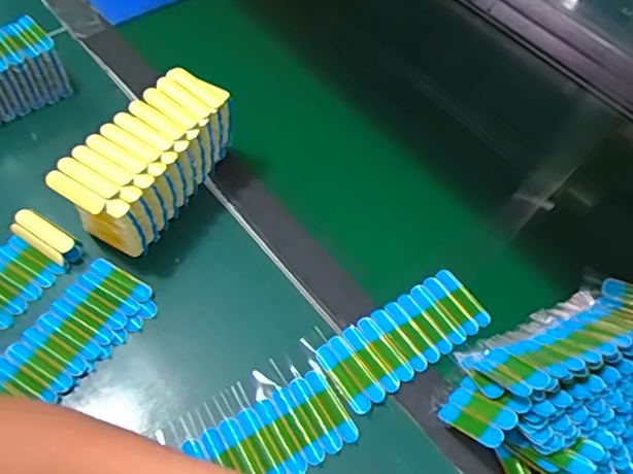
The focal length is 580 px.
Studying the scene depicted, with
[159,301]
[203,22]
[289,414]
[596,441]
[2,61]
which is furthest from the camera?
[203,22]

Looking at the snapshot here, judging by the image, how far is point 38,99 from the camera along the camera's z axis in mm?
601

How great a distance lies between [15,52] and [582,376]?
57.5cm

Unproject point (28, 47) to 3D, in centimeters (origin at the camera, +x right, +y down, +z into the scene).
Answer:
(-28.3, -18.6, 56.8)

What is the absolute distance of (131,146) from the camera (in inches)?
19.30

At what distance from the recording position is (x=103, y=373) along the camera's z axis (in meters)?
0.459

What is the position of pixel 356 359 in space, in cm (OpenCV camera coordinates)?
(3.2, 10.0, 47.2)

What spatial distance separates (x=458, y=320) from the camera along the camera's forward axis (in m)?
0.505

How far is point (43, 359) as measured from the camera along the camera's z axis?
0.454 m

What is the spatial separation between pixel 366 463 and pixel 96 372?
22.1 centimetres

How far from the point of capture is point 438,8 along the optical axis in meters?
1.070

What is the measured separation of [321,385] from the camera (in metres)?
0.461

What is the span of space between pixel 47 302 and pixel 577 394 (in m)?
0.420

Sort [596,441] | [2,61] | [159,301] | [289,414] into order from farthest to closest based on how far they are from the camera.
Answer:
[2,61] > [159,301] > [289,414] > [596,441]

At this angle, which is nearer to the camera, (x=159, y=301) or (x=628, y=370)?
(x=628, y=370)

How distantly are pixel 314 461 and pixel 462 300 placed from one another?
194 mm

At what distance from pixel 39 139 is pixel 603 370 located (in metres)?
0.562

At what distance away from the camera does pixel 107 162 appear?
1.565 ft

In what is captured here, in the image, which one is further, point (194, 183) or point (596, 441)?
point (194, 183)

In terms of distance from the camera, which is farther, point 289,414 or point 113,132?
point 113,132

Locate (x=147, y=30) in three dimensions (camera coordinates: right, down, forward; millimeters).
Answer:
(-213, -261, 730)

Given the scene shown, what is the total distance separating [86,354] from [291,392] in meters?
0.164

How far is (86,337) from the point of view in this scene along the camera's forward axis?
1.562 feet
